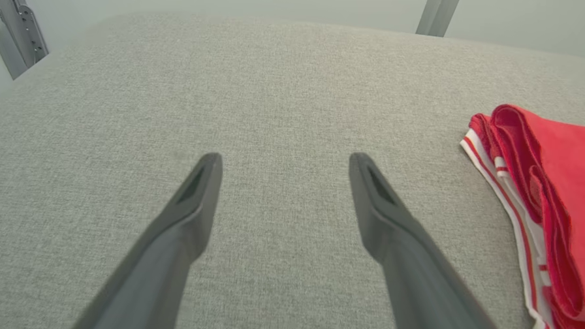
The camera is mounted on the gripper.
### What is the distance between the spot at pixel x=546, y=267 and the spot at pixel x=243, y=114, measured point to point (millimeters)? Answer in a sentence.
The distance separating the spot at pixel x=546, y=267 and the spot at pixel x=243, y=114 is roughly 231 millimeters.

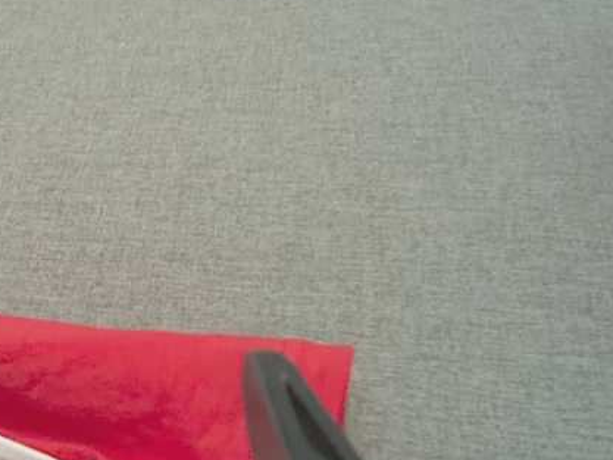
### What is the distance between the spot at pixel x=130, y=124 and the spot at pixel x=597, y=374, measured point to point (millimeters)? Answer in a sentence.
The distance separating the spot at pixel x=130, y=124 and the spot at pixel x=597, y=374 is roughly 174 millimeters.

